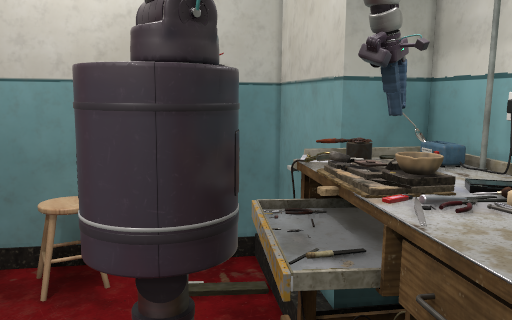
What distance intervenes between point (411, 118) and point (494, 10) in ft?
1.754

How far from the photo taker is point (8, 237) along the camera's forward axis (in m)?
2.494

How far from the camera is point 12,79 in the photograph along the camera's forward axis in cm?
237.4

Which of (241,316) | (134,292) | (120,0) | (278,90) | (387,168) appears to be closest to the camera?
(387,168)

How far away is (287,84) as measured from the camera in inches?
97.92

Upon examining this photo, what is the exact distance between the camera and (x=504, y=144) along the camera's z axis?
1334mm

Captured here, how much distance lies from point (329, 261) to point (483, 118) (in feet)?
2.652

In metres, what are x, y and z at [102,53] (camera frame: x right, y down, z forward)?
(-0.870, -0.604, 2.435)

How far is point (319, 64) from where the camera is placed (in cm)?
191.9

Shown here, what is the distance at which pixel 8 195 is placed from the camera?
8.071 ft

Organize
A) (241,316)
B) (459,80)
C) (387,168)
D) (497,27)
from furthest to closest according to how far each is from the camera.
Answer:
(241,316) > (459,80) > (497,27) > (387,168)

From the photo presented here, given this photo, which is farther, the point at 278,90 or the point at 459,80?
the point at 278,90

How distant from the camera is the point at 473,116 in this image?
57.97 inches

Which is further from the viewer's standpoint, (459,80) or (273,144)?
(273,144)

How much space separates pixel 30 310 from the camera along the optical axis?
2040 mm

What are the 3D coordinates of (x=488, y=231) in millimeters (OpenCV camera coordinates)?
(393, 121, 727)

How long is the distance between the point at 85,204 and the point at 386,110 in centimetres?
129.8

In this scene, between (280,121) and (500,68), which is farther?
(280,121)

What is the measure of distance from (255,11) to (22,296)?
2.002 metres

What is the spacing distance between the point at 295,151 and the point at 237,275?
2.585 ft

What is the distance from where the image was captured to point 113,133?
65.7 centimetres

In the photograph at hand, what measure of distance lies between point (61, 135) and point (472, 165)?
2112mm

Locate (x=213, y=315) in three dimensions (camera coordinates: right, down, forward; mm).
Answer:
(-199, 729, 2014)
